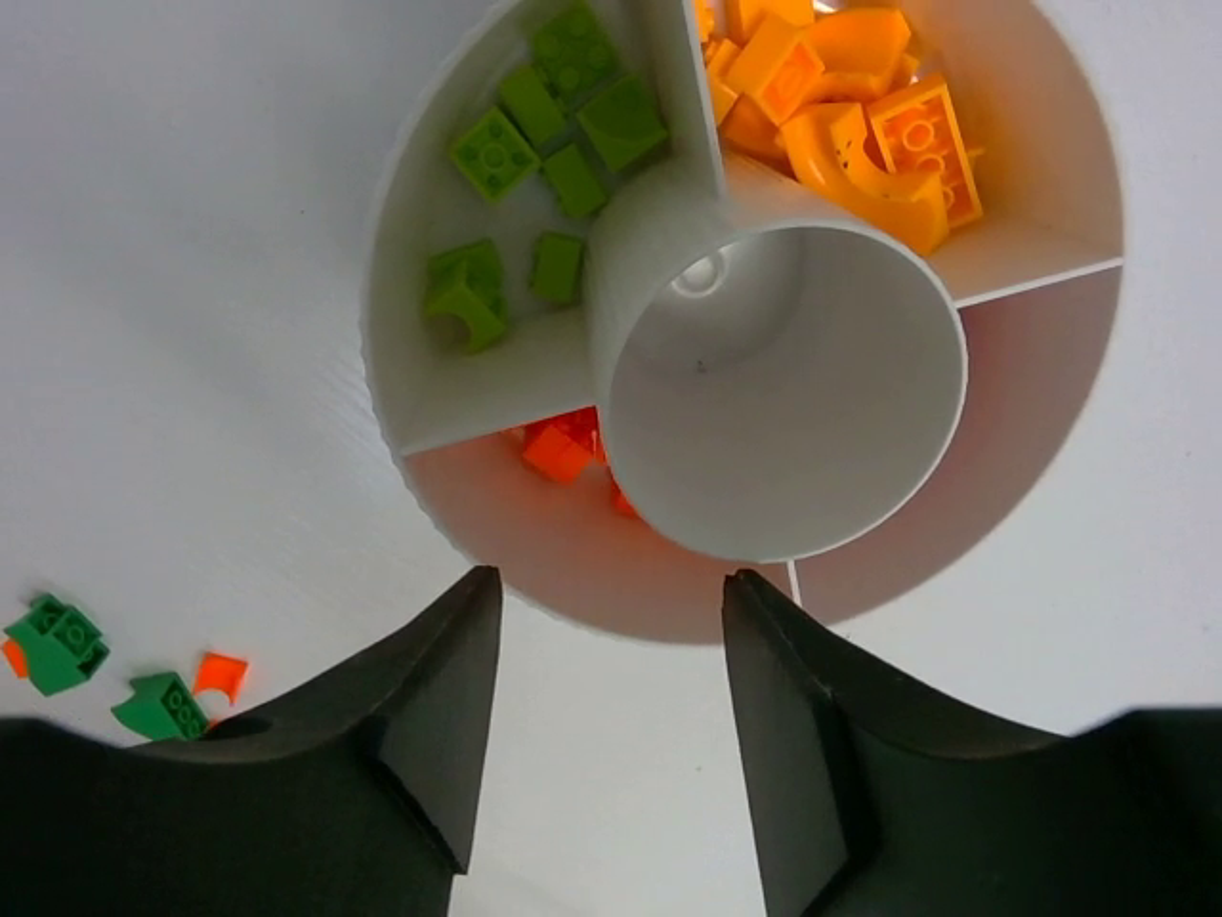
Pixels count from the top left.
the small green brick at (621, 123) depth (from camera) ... 0.17 metres.
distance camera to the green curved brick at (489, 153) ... 0.18 metres.
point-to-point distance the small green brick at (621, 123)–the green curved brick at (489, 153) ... 0.03 metres.
